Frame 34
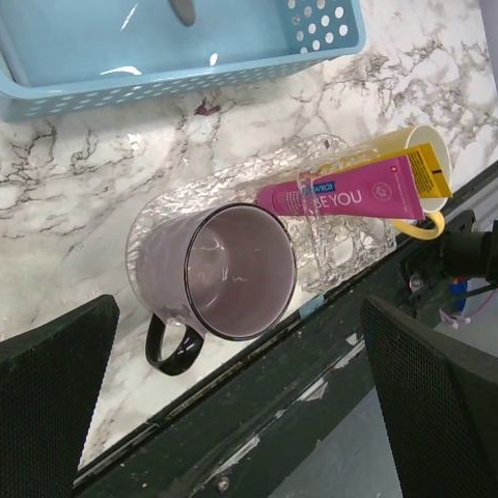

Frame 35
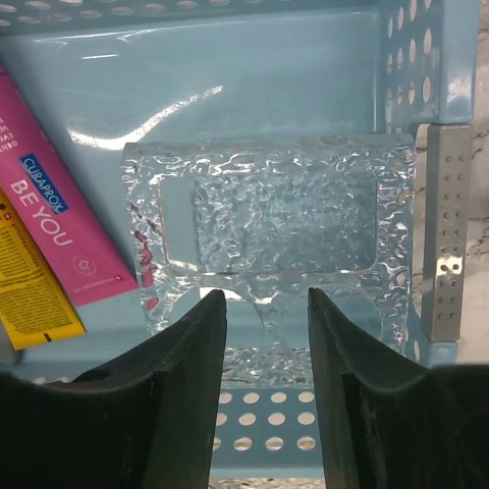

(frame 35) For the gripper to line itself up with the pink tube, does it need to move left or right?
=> left
